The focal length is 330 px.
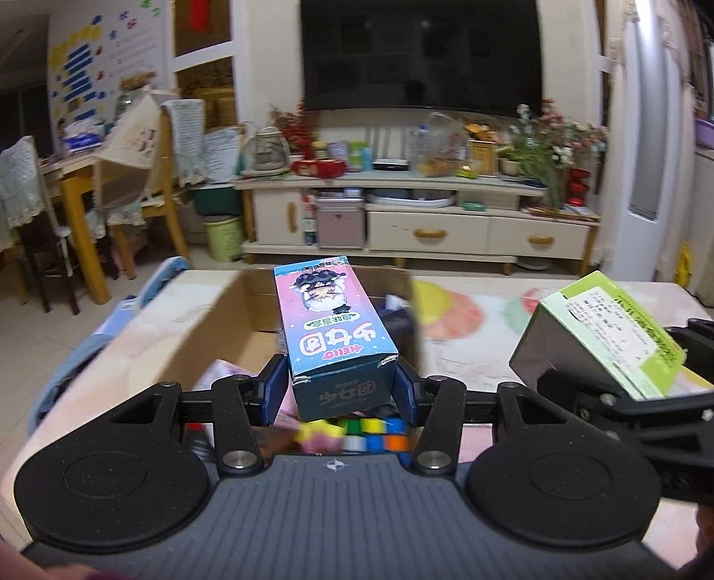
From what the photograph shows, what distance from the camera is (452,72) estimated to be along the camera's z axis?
123.5 centimetres

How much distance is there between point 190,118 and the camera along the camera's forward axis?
133.0 cm

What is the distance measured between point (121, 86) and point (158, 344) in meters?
1.77

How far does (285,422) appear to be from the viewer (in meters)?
0.25

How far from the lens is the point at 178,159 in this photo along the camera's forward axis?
1.28 metres

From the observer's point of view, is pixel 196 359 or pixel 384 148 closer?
pixel 196 359

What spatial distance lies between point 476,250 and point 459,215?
181 mm

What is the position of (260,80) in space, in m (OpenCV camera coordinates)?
(-0.398, -1.042, 1.426)

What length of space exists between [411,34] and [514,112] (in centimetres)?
60.8

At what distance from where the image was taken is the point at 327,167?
1.31m

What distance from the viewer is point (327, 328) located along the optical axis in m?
0.13

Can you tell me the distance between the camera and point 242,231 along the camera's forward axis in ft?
5.31

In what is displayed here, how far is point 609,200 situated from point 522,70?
73.5 centimetres

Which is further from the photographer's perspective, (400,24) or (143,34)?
(143,34)

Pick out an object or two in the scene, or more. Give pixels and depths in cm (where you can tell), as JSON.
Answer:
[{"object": "green box", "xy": [612, 330], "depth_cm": 12.0}, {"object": "table", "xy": [147, 348], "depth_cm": 41.2}, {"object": "puzzle cube", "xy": [373, 428]}, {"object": "open cardboard box", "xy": [210, 330], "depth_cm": 31.6}, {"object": "cream cabinet", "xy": [429, 219], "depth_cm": 133.2}, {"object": "dark television", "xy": [422, 54], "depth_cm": 121.7}]

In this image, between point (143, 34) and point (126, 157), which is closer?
point (126, 157)

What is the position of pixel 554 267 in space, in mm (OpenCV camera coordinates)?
(1072, -83, 1394)

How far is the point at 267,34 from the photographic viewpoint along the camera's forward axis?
1.29m
